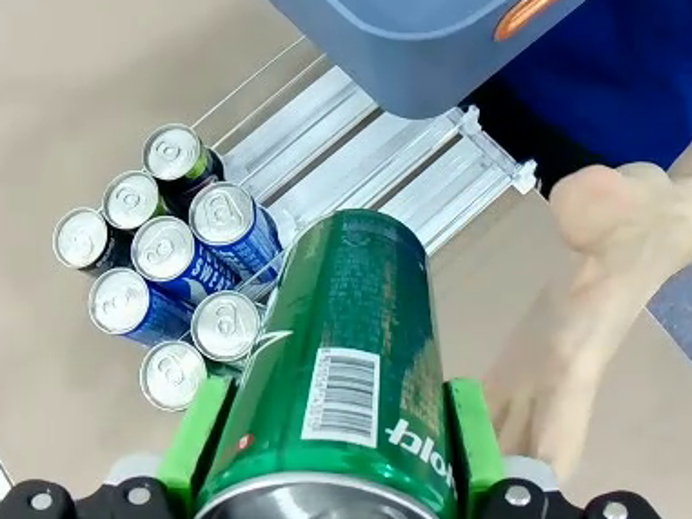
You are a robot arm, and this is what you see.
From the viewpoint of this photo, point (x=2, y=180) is 68.3 centimeters away.
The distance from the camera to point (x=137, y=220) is 51.2 centimeters.
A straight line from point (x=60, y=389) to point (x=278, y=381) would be 58.1 centimeters long.
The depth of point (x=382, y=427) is 10.3 centimeters.
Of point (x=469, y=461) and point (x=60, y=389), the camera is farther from point (x=60, y=389).
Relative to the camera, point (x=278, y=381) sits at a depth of 11.5 centimeters.
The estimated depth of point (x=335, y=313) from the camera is 13.7 centimeters.
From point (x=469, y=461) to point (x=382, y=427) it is 2.2 centimeters.
